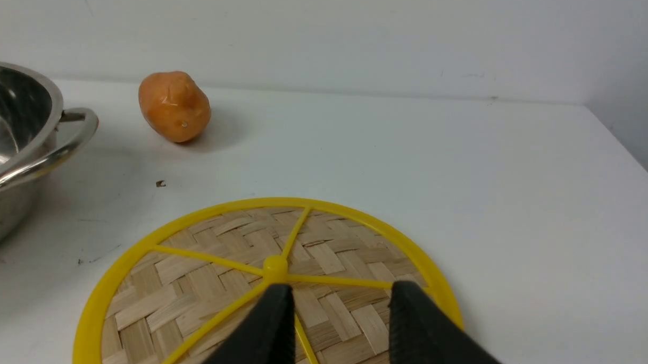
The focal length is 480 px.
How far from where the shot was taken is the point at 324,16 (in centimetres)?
54.1

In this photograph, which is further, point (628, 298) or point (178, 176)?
point (178, 176)

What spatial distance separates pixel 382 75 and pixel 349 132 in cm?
11.0

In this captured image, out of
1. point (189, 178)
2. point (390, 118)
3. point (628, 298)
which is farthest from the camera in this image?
point (390, 118)

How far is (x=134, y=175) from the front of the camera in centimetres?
43.4

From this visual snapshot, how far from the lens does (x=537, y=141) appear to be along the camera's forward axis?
49.6 centimetres

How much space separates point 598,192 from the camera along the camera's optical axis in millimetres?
425

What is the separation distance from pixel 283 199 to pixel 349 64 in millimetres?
247

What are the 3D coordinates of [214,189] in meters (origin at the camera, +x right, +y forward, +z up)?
(-0.095, 0.417, -0.007)

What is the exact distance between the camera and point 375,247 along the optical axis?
33.5 cm

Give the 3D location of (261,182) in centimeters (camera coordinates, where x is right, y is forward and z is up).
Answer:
(-5.5, 42.8, -0.1)

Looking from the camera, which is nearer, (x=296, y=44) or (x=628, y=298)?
(x=628, y=298)

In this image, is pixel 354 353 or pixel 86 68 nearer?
pixel 354 353

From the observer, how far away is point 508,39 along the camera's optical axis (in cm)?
53.7

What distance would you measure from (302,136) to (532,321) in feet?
0.925

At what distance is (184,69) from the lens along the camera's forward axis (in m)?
0.594

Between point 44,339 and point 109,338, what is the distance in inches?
2.11

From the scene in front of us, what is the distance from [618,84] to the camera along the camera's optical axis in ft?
1.821

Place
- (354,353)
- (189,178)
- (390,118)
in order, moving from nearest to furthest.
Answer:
(354,353) < (189,178) < (390,118)

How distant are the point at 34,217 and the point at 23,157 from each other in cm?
9.2

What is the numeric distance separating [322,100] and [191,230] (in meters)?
0.275

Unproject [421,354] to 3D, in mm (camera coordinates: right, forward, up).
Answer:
(18, 89, -32)

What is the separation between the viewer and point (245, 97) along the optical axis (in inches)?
22.51
